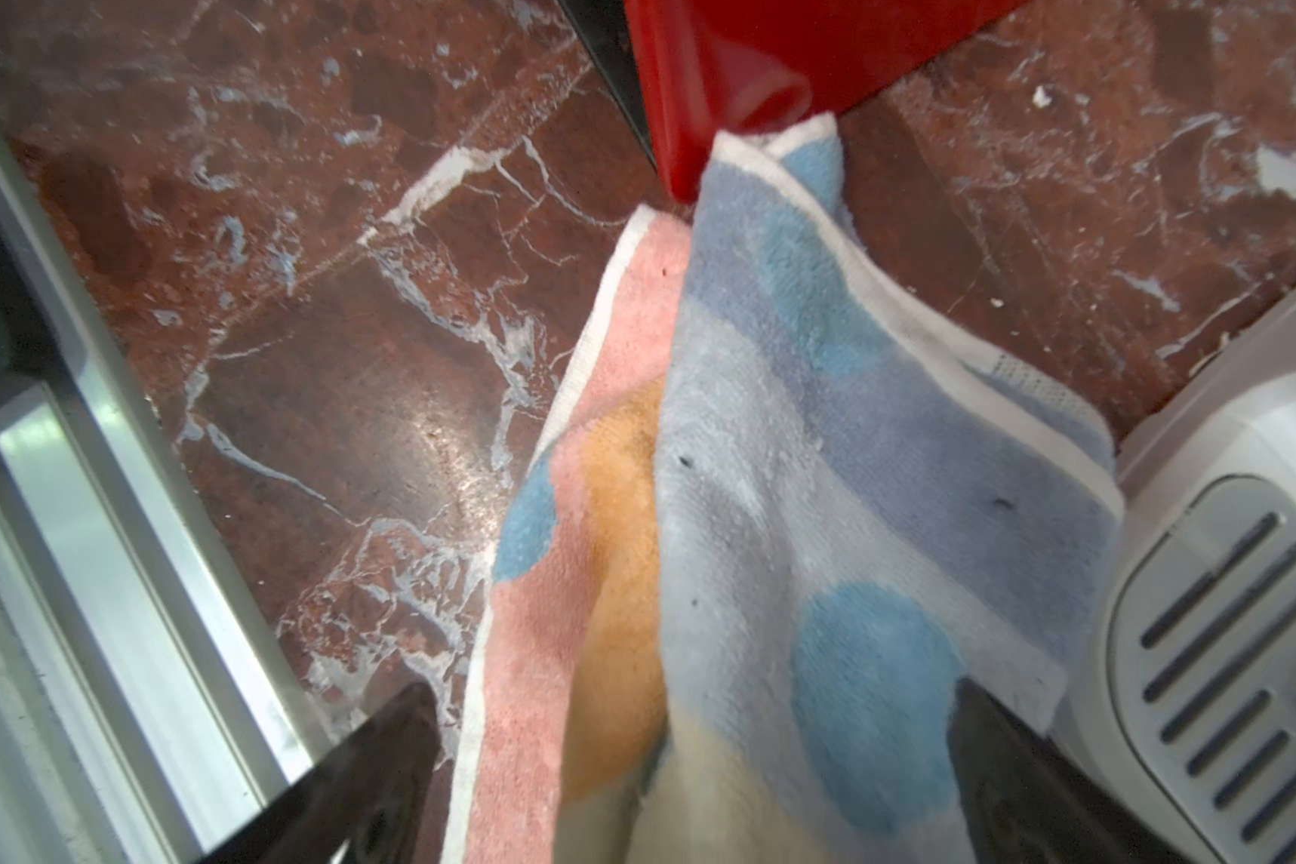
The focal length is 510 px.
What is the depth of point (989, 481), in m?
0.124
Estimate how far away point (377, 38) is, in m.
0.172
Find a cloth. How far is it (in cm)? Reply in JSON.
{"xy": [819, 507], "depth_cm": 12.2}
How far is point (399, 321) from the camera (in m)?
0.163
